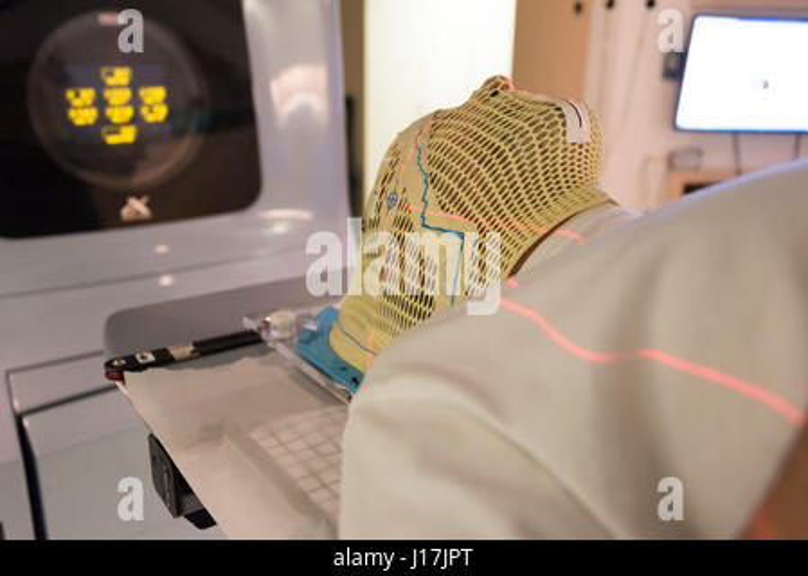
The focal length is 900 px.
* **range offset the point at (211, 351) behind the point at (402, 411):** 30.5 cm.
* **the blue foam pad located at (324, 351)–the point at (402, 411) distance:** 28.5 cm.
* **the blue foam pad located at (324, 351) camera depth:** 81.9 cm.
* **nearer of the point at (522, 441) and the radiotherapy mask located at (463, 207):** The point at (522, 441).
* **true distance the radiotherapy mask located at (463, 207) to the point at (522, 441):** 24.9 cm.
